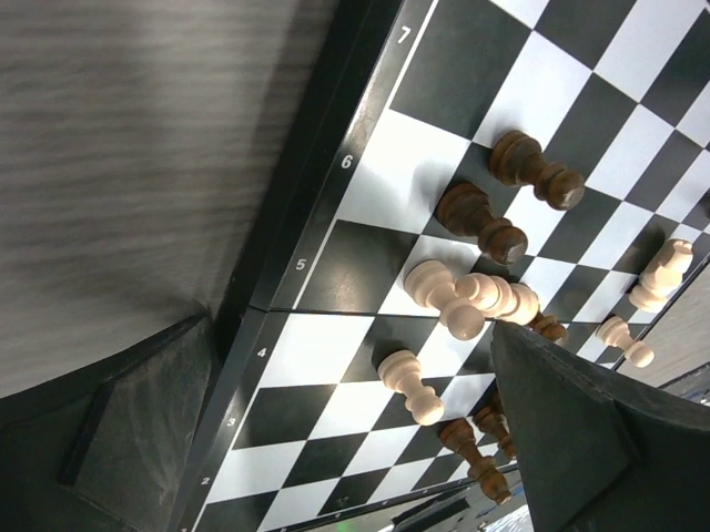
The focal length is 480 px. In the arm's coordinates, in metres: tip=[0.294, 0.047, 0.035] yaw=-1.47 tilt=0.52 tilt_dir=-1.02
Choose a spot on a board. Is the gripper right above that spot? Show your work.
Board: at (648, 83)
Spot straight below the gripper: (333, 304)
Error right in the picture ≈ 0.128 m
Error up in the picture ≈ 0.053 m
Picture right, in the arm's axes = (cos(yaw), sin(yaw)) = (cos(-1.47), sin(-1.47)) = (0.101, -0.995)
Picture up, in the arm's axes = (-sin(yaw), cos(yaw)) = (0.995, 0.101)
Move = error right * picture right + error up * picture up = 0.128 * (0.101, -0.995) + 0.053 * (0.995, 0.101) = (0.066, -0.122) m
New position = tip + move = (0.294, 0.047) + (0.066, -0.122) = (0.360, -0.075) m
Length of the move = sqrt(0.066^2 + (-0.122)^2) = 0.139 m
Lined up (within 0.02 m)? 0.139 >= 0.02, so no
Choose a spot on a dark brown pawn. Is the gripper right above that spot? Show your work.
Dark brown pawn: at (462, 213)
Spot straight below the gripper: (333, 304)
Error right in the picture ≈ 0.043 m
Error up in the picture ≈ 0.027 m
Picture right, in the arm's axes = (cos(yaw), sin(yaw)) = (cos(-1.47), sin(-1.47)) = (0.101, -0.995)
Picture up, in the arm's axes = (-sin(yaw), cos(yaw)) = (0.995, 0.101)
Move = error right * picture right + error up * picture up = 0.043 * (0.101, -0.995) + 0.027 * (0.995, 0.101) = (0.031, -0.040) m
New position = tip + move = (0.294, 0.047) + (0.031, -0.040) = (0.325, 0.007) m
Length of the move = sqrt(0.031^2 + (-0.040)^2) = 0.051 m
Lined up (within 0.02 m)? 0.051 >= 0.02, so no
